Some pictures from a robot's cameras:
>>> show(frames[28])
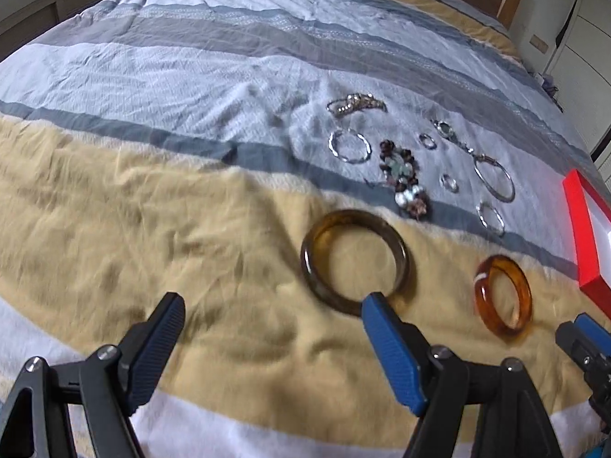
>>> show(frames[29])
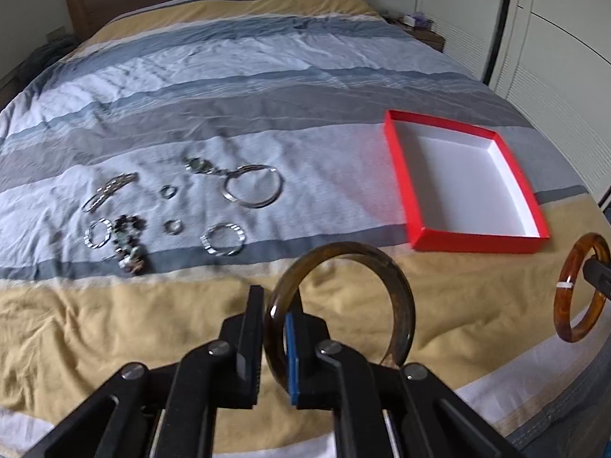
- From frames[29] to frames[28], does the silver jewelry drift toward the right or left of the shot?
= right
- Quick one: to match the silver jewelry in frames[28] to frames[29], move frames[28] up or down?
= down
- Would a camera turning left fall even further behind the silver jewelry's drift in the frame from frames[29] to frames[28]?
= yes
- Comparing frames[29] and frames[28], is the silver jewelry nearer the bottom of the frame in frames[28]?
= no
